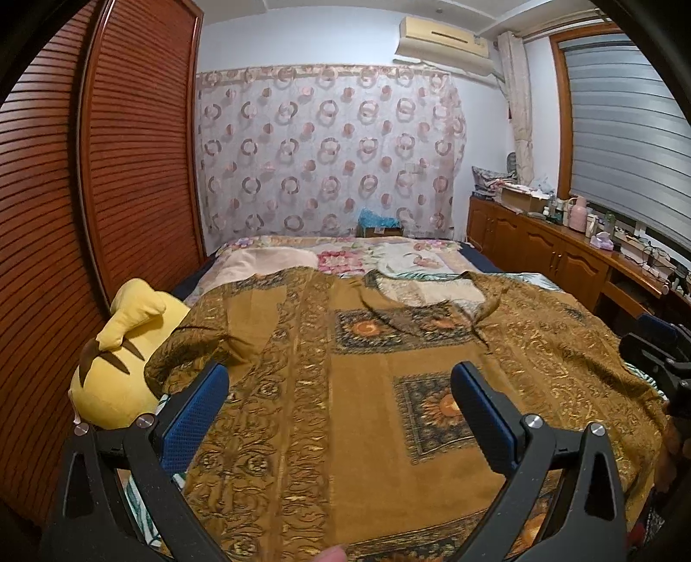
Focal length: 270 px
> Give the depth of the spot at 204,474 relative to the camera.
About 0.5 ft.
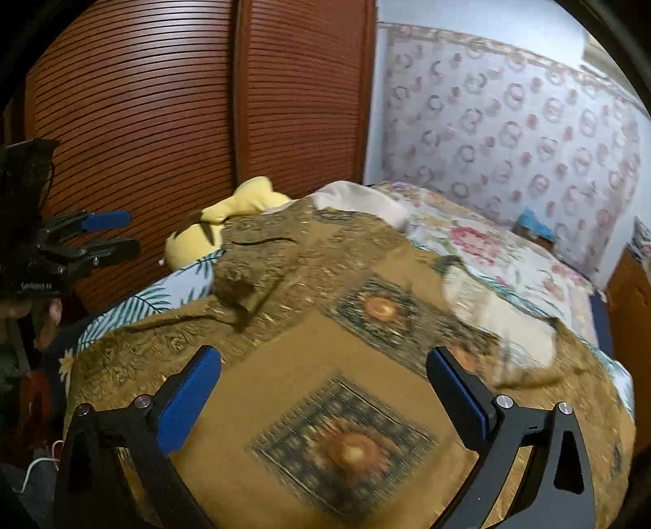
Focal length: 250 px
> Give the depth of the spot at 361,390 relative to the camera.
About 0.7 ft.
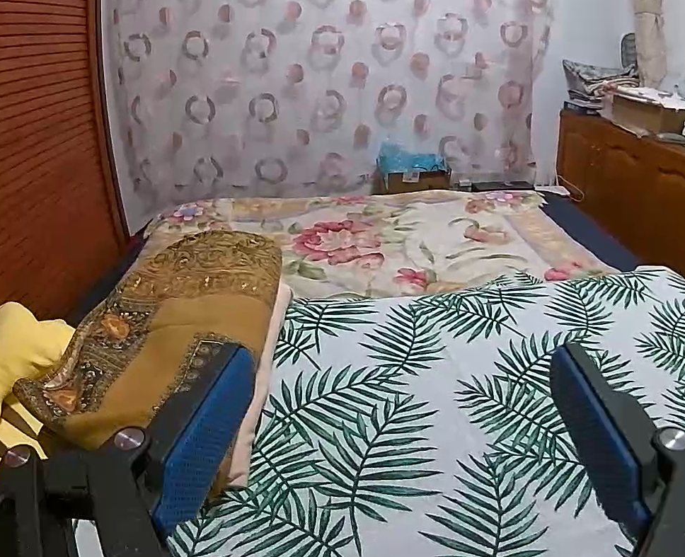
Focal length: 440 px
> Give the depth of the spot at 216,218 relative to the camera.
About 4.5 ft.
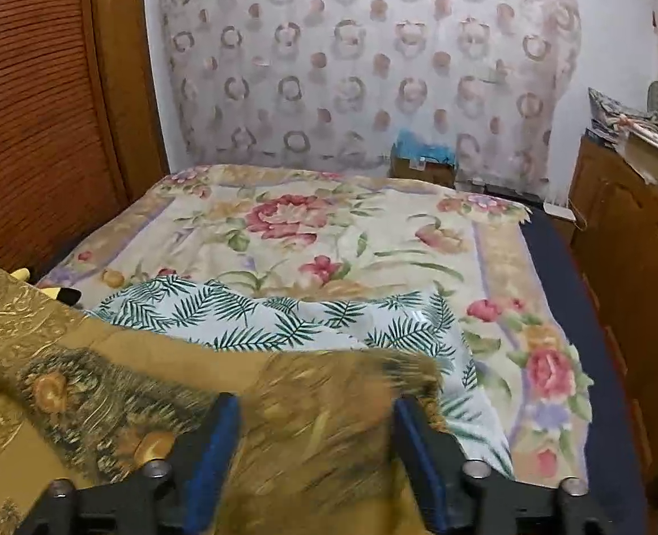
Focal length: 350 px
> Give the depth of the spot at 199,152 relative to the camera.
About 6.8 ft.
